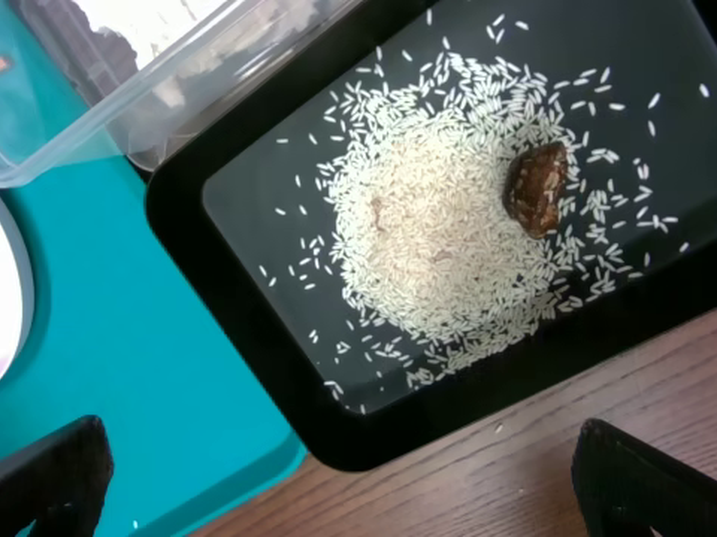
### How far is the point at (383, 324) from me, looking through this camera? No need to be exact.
About 272 mm

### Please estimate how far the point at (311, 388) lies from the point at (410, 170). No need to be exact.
About 134 mm

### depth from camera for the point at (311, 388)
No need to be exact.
About 279 mm

